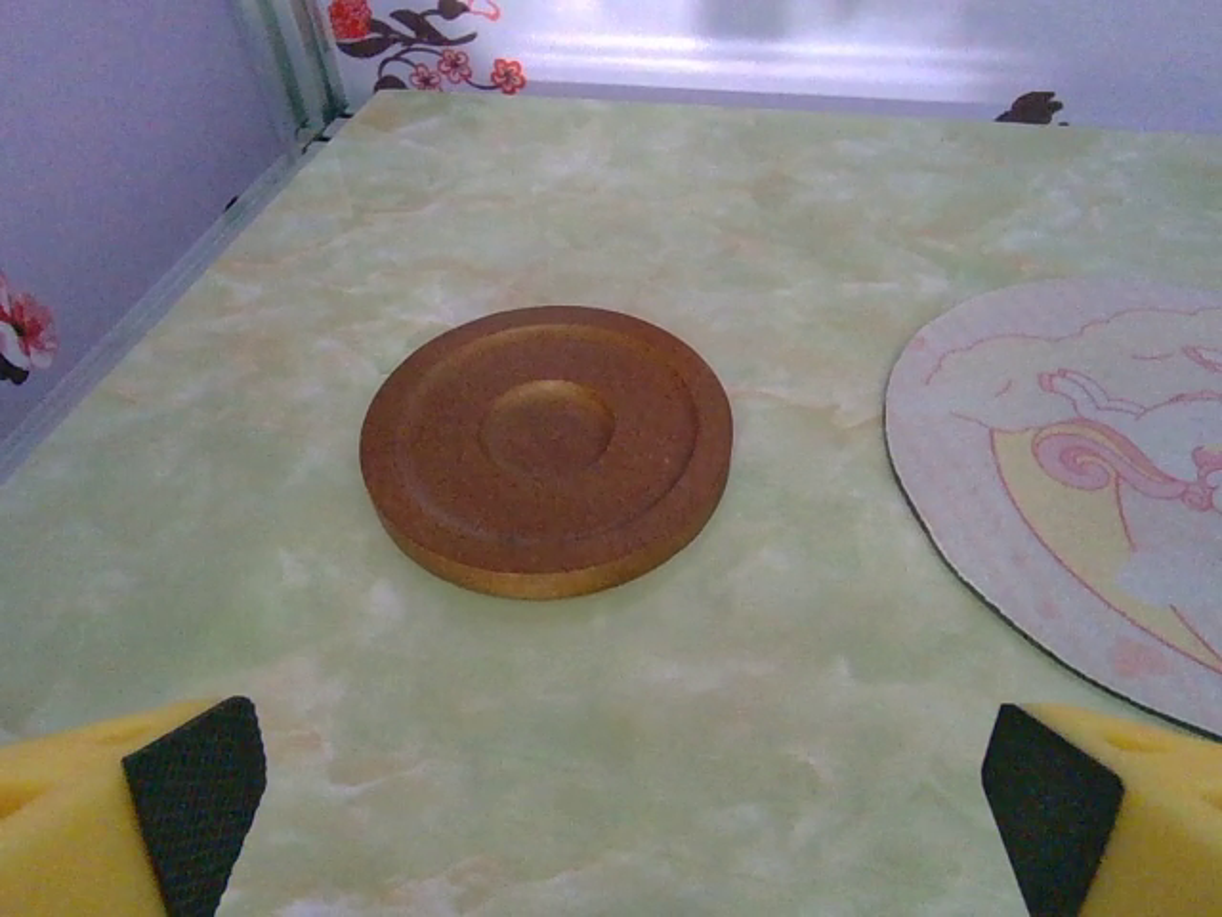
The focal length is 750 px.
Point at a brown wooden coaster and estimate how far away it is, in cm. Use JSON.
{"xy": [548, 449], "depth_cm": 22.0}
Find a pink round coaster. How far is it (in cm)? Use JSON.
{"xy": [1070, 497], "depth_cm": 20.9}
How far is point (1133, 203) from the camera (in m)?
0.31
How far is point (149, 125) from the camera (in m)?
0.35
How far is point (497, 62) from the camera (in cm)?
42.4
